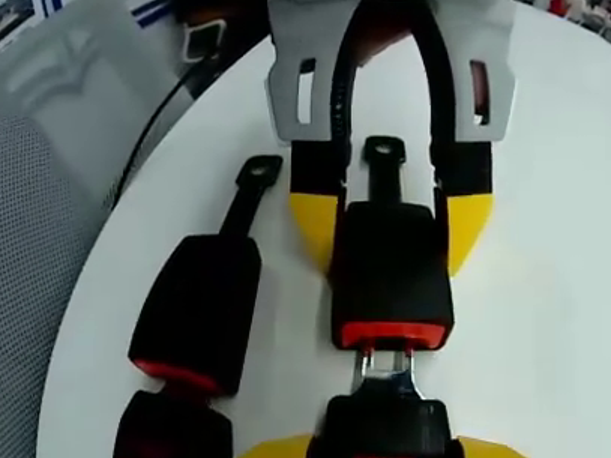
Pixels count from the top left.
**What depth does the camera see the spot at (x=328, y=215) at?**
5.6 in

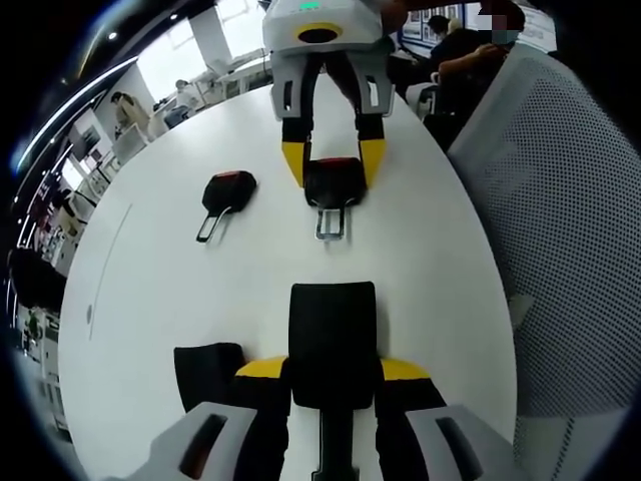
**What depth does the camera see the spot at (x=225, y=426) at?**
1.8 in

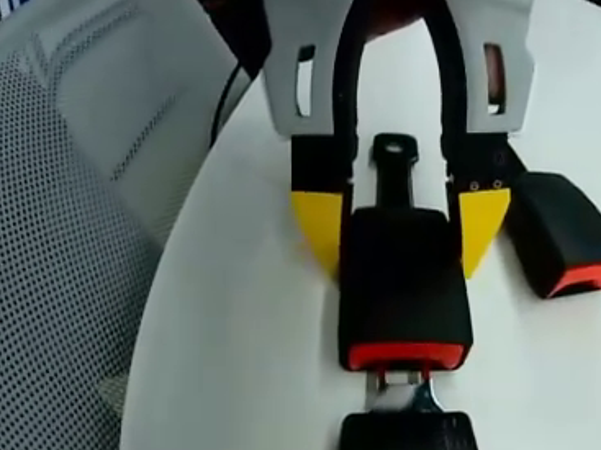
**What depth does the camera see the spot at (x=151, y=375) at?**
6.2 in

